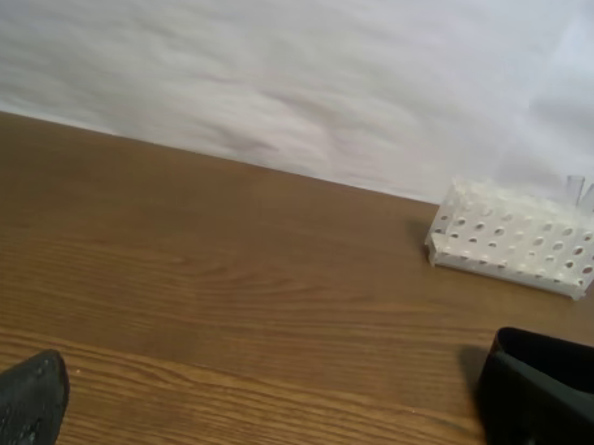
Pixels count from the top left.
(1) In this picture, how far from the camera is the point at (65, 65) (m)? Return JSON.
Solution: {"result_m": 0.572}
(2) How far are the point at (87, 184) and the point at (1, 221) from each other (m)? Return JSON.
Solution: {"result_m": 0.112}
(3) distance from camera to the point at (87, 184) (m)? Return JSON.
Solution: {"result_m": 0.485}
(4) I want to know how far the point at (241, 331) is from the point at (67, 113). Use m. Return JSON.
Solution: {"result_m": 0.471}
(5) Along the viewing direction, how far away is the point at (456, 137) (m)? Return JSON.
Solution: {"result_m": 0.610}
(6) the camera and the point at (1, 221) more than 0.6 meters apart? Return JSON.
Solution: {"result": false}
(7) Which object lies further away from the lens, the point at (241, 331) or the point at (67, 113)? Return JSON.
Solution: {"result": "point at (67, 113)"}
